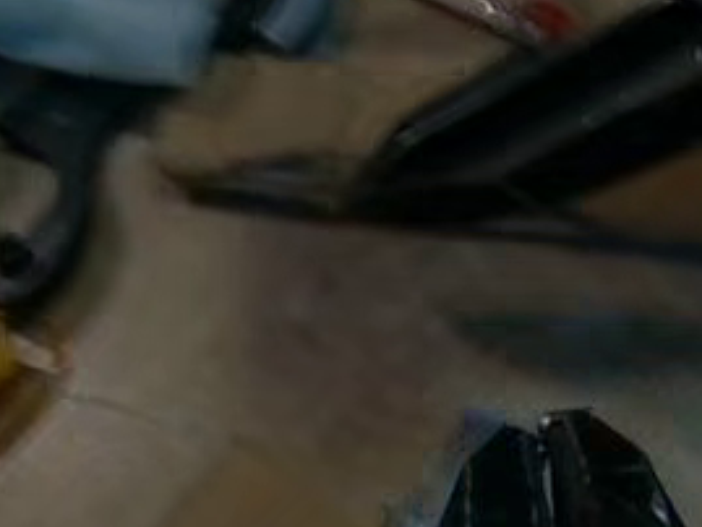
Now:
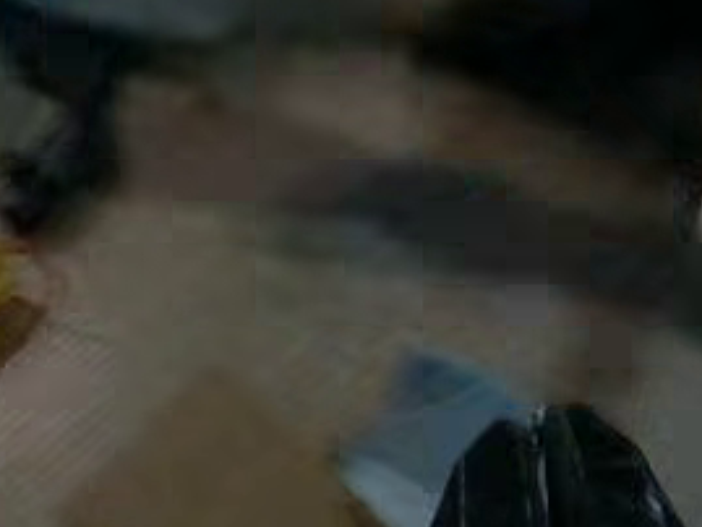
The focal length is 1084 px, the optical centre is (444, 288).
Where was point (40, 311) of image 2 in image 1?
[48, 382]
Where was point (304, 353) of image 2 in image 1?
[339, 409]
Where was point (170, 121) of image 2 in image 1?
[170, 158]
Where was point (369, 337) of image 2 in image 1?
[408, 386]
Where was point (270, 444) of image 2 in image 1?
[313, 518]
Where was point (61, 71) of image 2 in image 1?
[47, 112]
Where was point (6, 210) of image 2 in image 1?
[1, 271]
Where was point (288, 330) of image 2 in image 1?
[319, 383]
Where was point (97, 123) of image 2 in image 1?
[92, 167]
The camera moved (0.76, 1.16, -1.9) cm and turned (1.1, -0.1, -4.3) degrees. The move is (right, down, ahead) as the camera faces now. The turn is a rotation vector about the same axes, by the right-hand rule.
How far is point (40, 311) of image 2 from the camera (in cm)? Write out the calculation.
Match in image 1: (48, 382)
Lens distortion: small
Without the rotation = (48, 382) rotated by (-1.1, 0.1, 4.3) degrees = (43, 373)
Disparity in y = 373 - 311 = 62 px
Pixels from centre = 373 - 288 = 85 px
Depth = (focal length * move down - pixels from centre * move ahead) / disparity = (1084 * 1.16 - 85 * (-1.9)) / 62 = (1257.44 - (-161.5)) / 62 = 1418.94 / 62 = 22.9 cm
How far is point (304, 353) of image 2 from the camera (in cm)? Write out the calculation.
Match in image 1: (339, 409)
Lens distortion: small
Without the rotation = (339, 409) rotated by (-1.1, 0.1, 4.3) degrees = (331, 422)
Disparity in y = 422 - 353 = 69 px
Pixels from centre = 422 - 288 = 134 px
Depth = (focal length * move down - pixels from centre * move ahead) / disparity = (1084 * 1.16 - 134 * (-1.9)) / 69 = (1257.44 - (-254.6)) / 69 = 1512.04 / 69 = 21.9 cm
